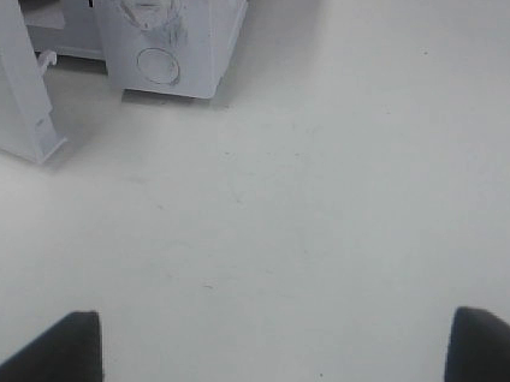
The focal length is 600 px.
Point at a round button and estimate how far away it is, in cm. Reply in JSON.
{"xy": [159, 66], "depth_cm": 50.1}
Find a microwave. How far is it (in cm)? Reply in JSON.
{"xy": [150, 4], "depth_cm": 44.0}
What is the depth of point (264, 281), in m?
0.42
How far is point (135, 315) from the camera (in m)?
0.40
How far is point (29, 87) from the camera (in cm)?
42.3
